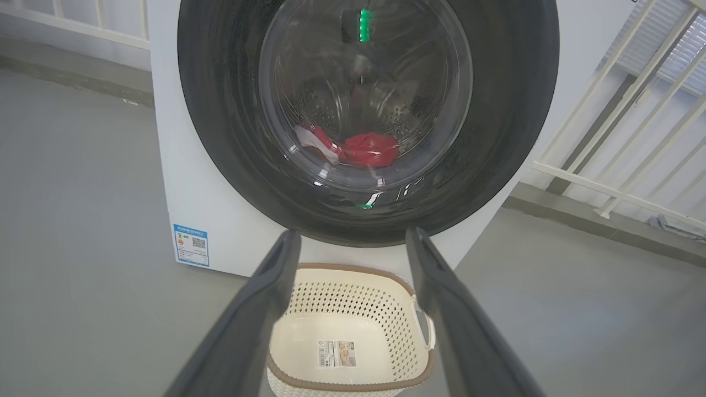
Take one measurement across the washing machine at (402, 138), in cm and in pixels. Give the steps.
True size ~ 62.3 cm
Edge pixels: (159, 138), (548, 138)
Size in pixels = 548 - 159 = 389 px
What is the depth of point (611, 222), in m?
1.484
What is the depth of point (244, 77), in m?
0.373
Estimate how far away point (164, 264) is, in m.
0.609
